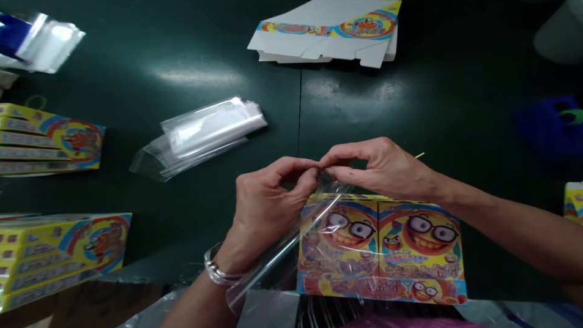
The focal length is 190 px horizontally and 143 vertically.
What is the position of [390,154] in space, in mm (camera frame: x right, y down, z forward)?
(86, -11, 153)

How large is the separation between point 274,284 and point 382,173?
1.354 feet

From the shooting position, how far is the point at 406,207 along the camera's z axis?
0.23 m

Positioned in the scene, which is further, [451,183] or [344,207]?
[344,207]

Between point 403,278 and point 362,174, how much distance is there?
0.19 meters

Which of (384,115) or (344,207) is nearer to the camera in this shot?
(344,207)

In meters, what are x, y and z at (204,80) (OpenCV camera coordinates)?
(-0.230, -0.301, 0.545)

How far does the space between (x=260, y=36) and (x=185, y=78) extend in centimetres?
25.0

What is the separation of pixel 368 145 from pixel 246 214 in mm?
133

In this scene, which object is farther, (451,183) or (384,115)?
(384,115)

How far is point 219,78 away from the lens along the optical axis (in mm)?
533

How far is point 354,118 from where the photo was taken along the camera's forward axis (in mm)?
421

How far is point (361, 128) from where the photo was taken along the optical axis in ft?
1.37

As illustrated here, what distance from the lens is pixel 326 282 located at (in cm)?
24.8

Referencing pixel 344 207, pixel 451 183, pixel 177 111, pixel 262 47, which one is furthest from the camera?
pixel 177 111

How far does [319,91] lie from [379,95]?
0.485 ft

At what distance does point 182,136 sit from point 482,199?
0.56 m

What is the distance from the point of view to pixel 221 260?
0.639 feet

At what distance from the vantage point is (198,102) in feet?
1.76

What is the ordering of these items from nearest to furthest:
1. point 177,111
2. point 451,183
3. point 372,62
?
point 451,183 → point 372,62 → point 177,111

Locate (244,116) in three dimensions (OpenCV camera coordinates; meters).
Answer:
(-0.104, -0.145, 0.456)

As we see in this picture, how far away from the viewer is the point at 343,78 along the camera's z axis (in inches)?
17.62

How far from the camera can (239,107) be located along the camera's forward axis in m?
0.47
